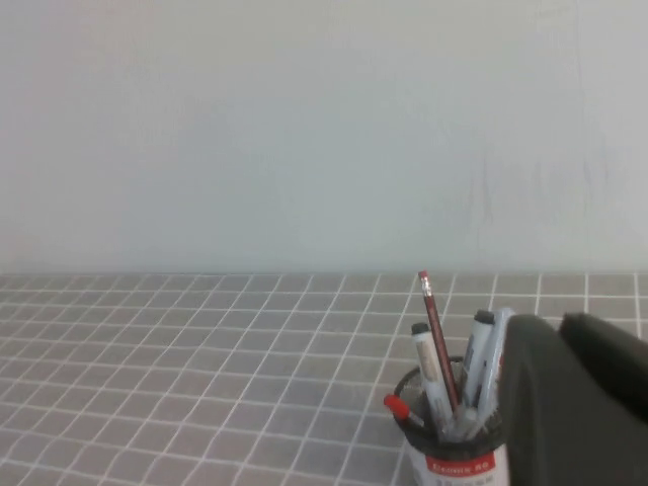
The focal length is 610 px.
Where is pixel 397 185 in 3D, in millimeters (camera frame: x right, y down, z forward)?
(97, -77, 730)

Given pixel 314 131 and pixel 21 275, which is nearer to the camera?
pixel 314 131

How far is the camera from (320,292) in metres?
0.813

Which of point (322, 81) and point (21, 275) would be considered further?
point (21, 275)

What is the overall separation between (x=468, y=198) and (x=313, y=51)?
0.791ft

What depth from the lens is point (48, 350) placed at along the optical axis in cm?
86.4

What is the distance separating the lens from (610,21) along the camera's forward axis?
552 millimetres

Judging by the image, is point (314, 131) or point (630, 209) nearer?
point (630, 209)

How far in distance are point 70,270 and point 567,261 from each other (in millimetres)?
796

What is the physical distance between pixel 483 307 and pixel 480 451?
0.954 ft

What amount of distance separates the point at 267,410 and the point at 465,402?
248mm

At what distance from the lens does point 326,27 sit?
2.118 ft

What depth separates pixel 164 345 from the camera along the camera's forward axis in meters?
0.799

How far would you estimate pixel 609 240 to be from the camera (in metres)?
0.678

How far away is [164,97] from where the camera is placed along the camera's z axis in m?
0.775

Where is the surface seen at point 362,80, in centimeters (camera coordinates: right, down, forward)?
(5.1, -18.4, 66.6)

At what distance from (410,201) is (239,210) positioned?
245 millimetres

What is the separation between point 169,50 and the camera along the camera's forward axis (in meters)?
0.731

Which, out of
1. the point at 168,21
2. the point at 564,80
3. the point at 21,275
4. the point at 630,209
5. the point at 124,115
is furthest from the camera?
the point at 21,275

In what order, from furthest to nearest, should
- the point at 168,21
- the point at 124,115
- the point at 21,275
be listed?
the point at 21,275 → the point at 124,115 → the point at 168,21

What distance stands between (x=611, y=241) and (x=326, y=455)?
38.8 cm

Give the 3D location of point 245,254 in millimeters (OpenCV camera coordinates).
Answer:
(-103, 7, 894)

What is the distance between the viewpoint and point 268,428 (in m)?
0.619
